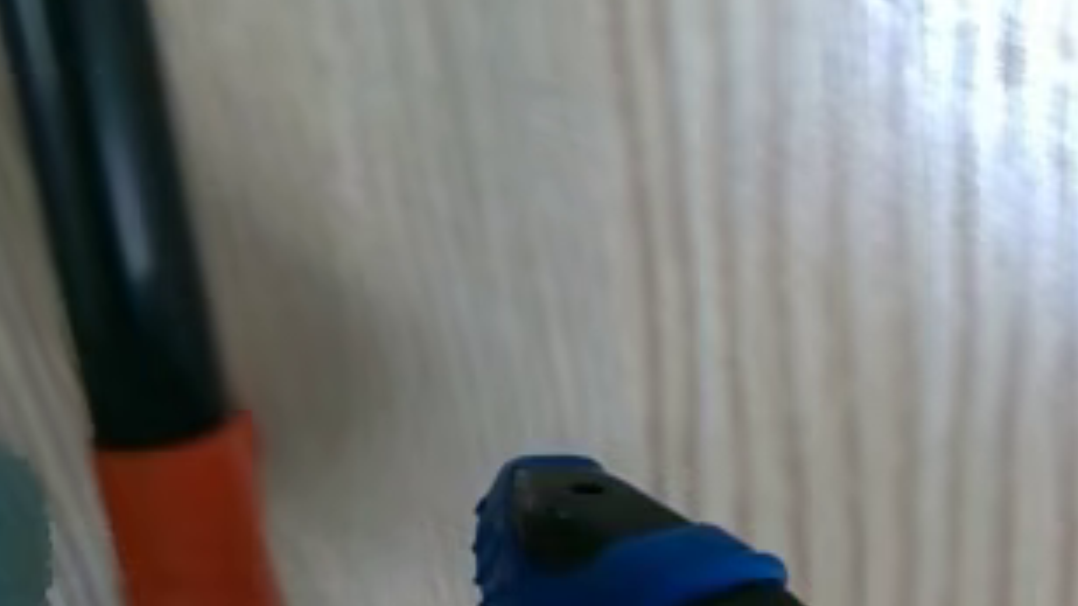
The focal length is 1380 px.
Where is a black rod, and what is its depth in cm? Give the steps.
Pixel: (103, 190)
Edge pixels: (96, 479), (250, 445)
Apparent span = sqrt((250 - 96)^2 + (479 - 445)^2) = 158 px
True span: about 1.2 cm
Distance = focal length * true span / apparent span = 1380 * 1.2 / 158 = 10.5 cm
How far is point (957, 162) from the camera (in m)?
0.123
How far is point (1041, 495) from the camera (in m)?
0.139
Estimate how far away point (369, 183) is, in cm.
12.2
